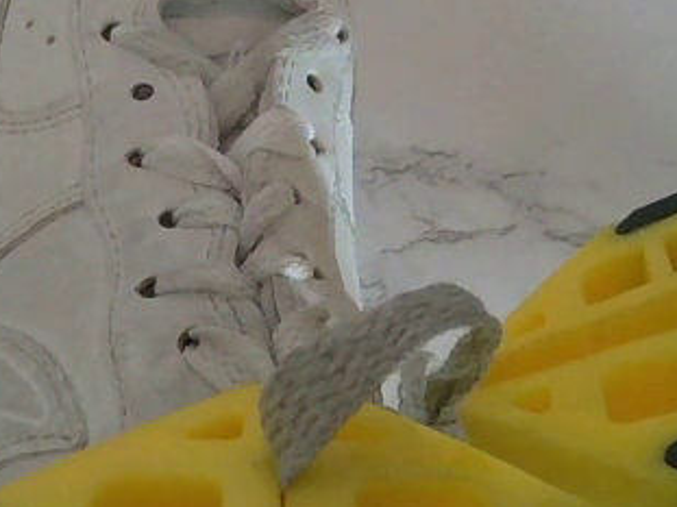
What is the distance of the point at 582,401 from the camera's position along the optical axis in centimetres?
11.1

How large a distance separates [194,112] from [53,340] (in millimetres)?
43

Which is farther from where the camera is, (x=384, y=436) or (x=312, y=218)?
(x=312, y=218)

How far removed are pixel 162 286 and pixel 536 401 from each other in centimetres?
5.3

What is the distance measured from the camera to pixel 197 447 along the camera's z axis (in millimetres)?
78

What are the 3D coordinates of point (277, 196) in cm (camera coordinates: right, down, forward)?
(-0.9, -0.9, 12.8)

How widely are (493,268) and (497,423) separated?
0.14m

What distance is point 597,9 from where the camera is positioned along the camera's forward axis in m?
0.30

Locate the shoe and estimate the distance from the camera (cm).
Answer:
(64, 151), 13.9 cm

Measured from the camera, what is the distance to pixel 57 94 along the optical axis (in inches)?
5.68

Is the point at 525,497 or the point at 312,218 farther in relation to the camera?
the point at 312,218

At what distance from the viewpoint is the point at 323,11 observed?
153 mm

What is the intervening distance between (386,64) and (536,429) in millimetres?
160

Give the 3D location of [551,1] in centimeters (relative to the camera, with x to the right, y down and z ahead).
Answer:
(7.2, -8.6, 28.7)

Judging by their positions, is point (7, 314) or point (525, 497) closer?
point (525, 497)

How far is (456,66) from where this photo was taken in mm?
261

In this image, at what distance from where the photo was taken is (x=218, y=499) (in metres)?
0.07

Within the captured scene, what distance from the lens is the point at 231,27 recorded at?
15.0cm
